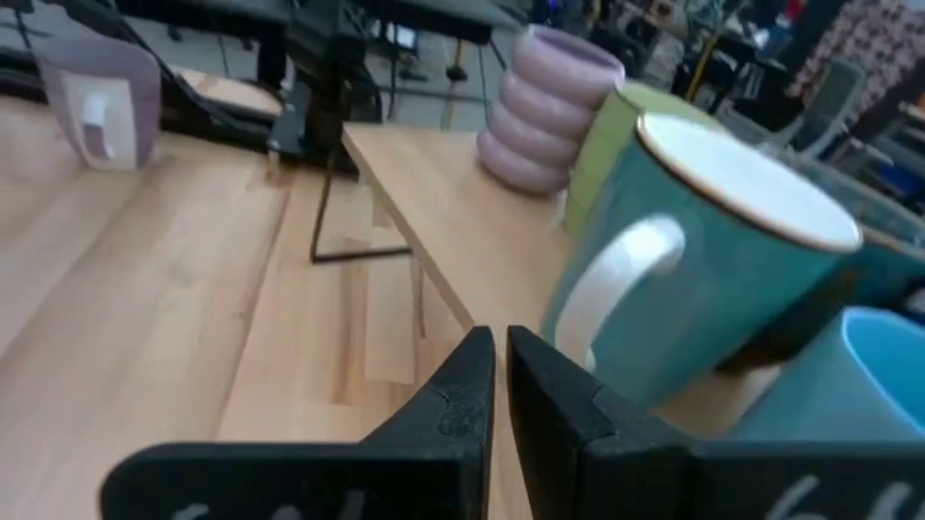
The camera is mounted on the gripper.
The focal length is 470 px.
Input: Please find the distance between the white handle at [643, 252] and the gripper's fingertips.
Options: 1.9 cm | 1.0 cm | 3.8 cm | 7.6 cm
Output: 7.6 cm
